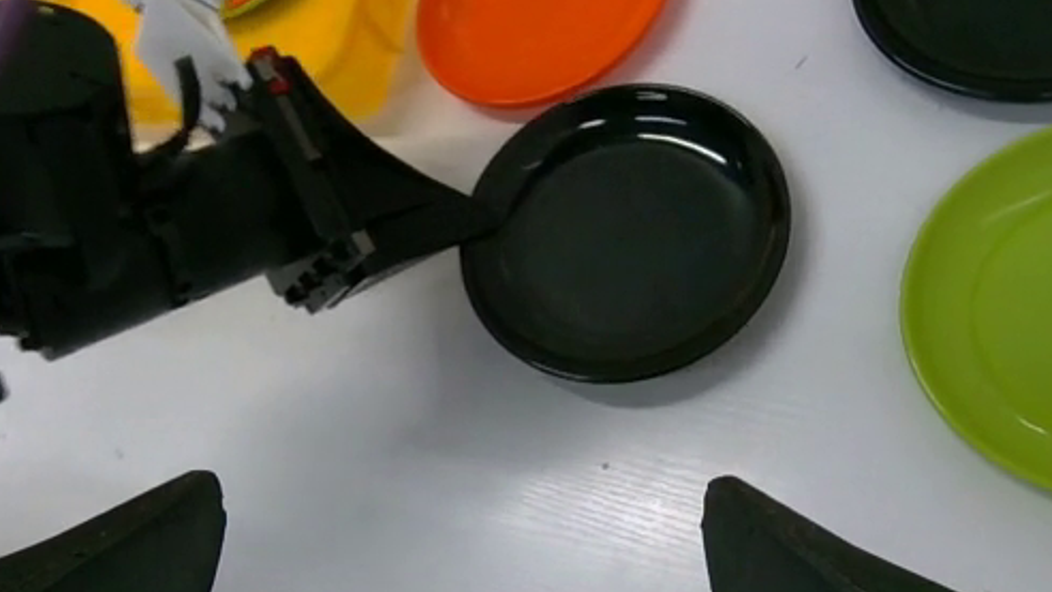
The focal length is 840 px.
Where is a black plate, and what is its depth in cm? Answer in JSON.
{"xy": [636, 253], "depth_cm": 39.3}
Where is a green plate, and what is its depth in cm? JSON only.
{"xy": [1031, 274], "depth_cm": 32.3}
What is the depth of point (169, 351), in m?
0.516
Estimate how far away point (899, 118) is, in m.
0.365
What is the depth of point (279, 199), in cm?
32.9
